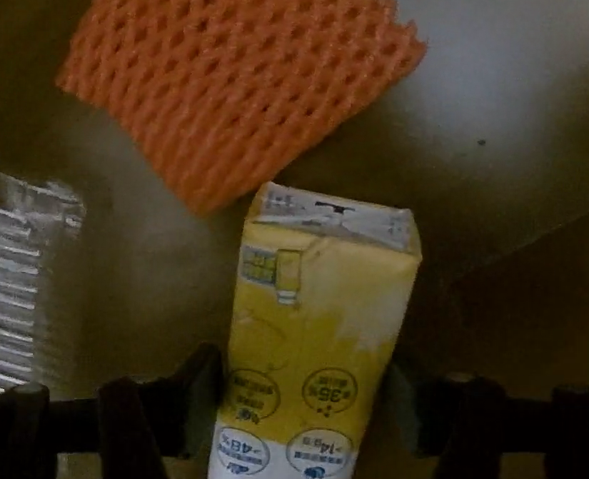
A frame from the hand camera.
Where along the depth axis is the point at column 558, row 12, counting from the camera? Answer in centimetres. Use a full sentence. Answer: The point at column 558, row 12 is at a depth of 14.5 centimetres.
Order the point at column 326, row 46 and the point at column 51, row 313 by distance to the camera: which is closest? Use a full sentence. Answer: When the point at column 326, row 46 and the point at column 51, row 313 are compared by distance to the camera, the closer is the point at column 326, row 46.
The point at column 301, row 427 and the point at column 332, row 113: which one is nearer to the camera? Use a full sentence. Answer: In the depth comparison of the point at column 301, row 427 and the point at column 332, row 113, the closer one is the point at column 301, row 427.
